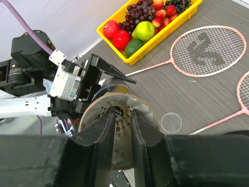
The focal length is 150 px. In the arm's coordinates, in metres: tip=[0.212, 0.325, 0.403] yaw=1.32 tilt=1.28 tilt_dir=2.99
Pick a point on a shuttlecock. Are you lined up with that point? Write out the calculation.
Shuttlecock: pixel (128, 104)
Where the gripper would land if it went straight down: (162, 143)
Gap right in the picture ≈ 0.007 m (measured parallel to the ground, though from here the point appears left of the landing spot)
Gap up in the picture ≈ 0.005 m
Picture right, in the arm's axes = (cos(yaw), sin(yaw)) = (cos(1.32), sin(1.32)) = (0.248, 0.969)
Picture up, in the arm's axes = (-sin(yaw), cos(yaw)) = (-0.969, 0.248)
Move = gap right · picture right + gap up · picture up = 0.007 · (0.248, 0.969) + 0.005 · (-0.969, 0.248) = (-0.003, 0.008) m
New position = tip + move = (0.212, 0.325) + (-0.003, 0.008) = (0.209, 0.333) m
Distance to move = √((-0.003)² + 0.008²) = 0.009 m
Lined up (within 0.02 m)? 0.009 < 0.02, so yes
